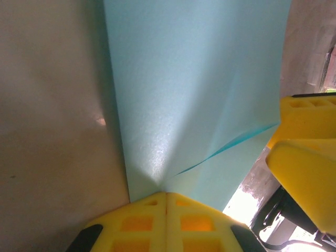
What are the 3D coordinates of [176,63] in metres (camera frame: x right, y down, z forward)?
(0.004, -0.020, 0.065)

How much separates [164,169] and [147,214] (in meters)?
0.019

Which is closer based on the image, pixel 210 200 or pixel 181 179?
pixel 181 179

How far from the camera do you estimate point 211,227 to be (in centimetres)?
6.9

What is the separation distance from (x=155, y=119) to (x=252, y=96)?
6.4 centimetres

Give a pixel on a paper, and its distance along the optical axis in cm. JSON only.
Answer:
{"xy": [167, 121], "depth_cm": 7.3}

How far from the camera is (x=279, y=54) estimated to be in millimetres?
110

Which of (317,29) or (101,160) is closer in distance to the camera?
(101,160)

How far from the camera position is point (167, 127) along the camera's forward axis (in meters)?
0.074

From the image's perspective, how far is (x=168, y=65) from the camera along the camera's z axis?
6.3 cm

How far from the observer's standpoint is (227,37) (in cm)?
7.6

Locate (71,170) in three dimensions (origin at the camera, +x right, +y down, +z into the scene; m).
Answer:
(-0.025, 0.012, 0.056)

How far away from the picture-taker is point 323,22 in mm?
159

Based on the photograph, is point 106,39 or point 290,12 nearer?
point 106,39

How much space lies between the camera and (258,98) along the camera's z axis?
0.370 ft

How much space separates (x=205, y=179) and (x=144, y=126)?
2.42 inches

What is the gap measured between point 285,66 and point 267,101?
0.040 m

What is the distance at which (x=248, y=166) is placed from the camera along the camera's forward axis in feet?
0.483
